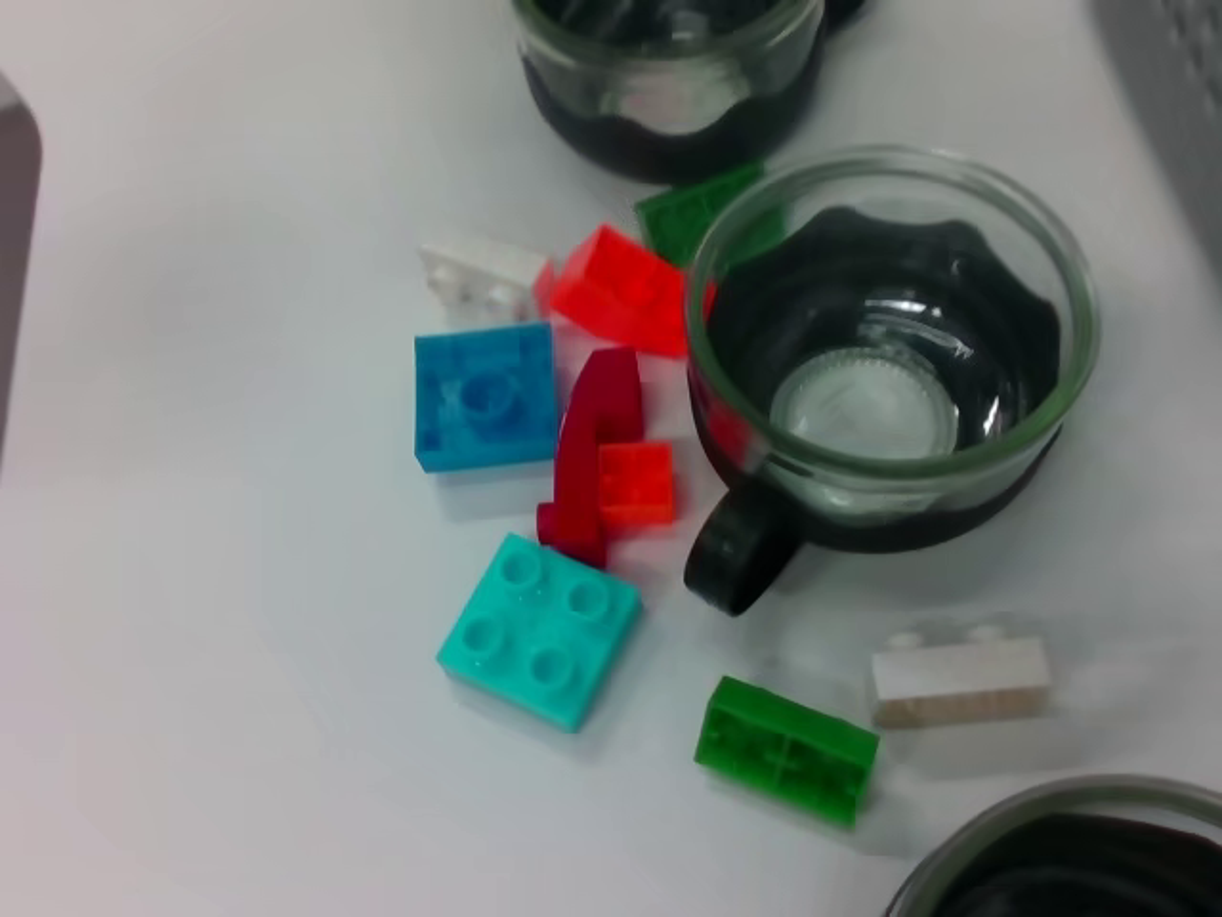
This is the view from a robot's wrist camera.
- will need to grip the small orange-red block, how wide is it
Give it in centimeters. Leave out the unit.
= 1.5
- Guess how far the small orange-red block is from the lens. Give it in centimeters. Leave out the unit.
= 24.5
